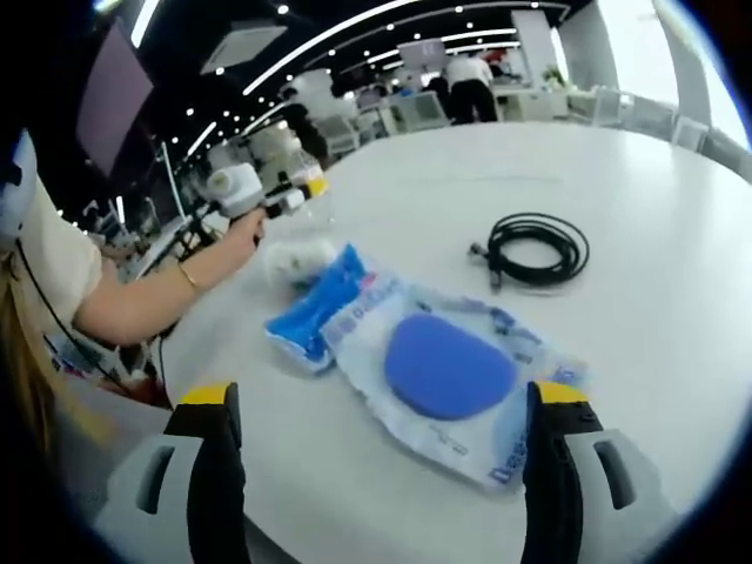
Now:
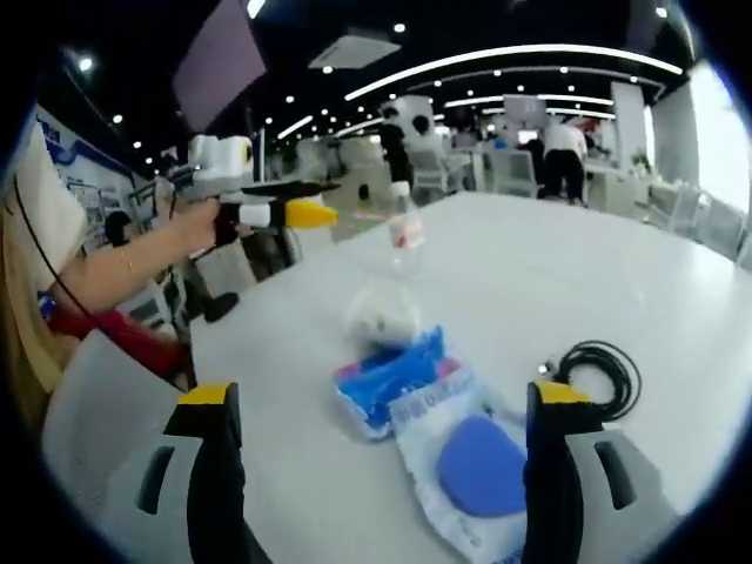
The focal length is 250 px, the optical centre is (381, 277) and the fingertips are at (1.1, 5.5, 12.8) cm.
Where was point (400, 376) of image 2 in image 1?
[328, 305]
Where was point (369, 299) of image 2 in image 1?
[281, 245]
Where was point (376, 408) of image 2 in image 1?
[314, 342]
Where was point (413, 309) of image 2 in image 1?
[322, 240]
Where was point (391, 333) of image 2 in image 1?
[307, 268]
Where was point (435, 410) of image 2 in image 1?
[365, 320]
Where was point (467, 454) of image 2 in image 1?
[412, 353]
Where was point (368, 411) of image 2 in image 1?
[305, 347]
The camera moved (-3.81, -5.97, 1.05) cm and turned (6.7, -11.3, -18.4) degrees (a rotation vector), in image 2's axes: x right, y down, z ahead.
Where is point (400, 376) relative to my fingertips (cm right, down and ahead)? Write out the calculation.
Match in image 1: (328, 305)
Lens distortion: too large to triangulate
Estimated depth ≈ 24.4 cm
Right of the camera ≈ 1.9 cm
Down from the camera ≈ 10.3 cm
Offset = (right, down, depth) - fingertips = (1.9, 10.3, 24.4) - (1.1, 5.5, 12.8) = (0.8, 4.8, 11.6) cm
Between the fingers? no
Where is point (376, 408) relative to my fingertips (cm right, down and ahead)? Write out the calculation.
Match in image 1: (314, 342)
Lens distortion: too large to triangulate
Estimated depth ≈ 22.9 cm
Right of the camera ≈ -0.5 cm
Down from the camera ≈ 13.3 cm
Offset = (right, down, depth) - fingertips = (-0.5, 13.3, 22.9) - (1.1, 5.5, 12.8) = (-1.6, 7.8, 10.1) cm
Between the fingers? no
